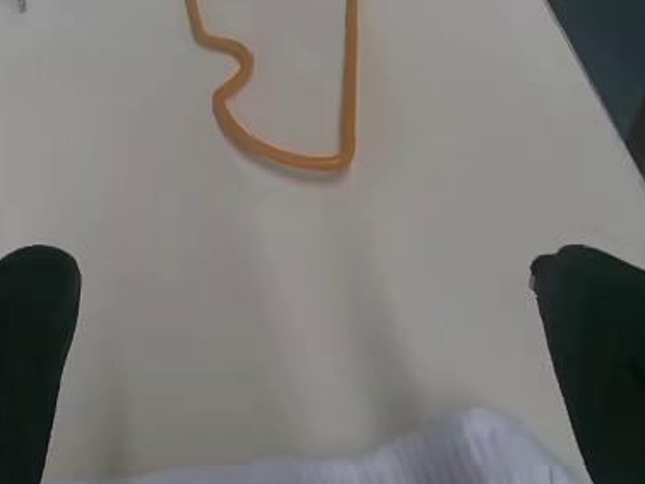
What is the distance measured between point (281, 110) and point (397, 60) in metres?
0.05

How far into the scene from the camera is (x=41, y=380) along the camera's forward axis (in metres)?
0.08

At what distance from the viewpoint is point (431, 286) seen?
209 millimetres

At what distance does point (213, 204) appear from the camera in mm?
230

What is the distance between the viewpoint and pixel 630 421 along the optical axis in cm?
7.9

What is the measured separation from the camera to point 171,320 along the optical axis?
0.21 m

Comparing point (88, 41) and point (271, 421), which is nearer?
point (271, 421)

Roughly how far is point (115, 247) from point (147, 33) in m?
0.11

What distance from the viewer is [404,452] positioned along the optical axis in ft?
0.59

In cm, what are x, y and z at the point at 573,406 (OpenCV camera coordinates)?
(3.3, 2.1, 9.2)

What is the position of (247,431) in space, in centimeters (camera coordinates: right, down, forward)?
(-2.1, 5.3, 18.7)

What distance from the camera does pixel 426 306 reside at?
20.5cm

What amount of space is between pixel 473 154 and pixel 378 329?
7.2 centimetres

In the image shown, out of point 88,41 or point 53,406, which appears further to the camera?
point 88,41

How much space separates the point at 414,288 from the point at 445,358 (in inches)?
0.93

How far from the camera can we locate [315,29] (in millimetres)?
273

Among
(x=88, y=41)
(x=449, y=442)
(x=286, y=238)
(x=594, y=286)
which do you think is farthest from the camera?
(x=88, y=41)

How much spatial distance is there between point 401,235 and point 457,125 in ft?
0.16

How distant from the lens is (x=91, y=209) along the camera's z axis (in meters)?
0.23

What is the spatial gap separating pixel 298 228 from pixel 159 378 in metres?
0.07

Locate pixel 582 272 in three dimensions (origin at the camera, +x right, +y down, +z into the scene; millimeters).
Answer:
(34, 4, 92)

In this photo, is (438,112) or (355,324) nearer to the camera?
(355,324)

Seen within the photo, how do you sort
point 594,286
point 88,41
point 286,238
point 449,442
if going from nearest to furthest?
point 594,286 < point 449,442 < point 286,238 < point 88,41
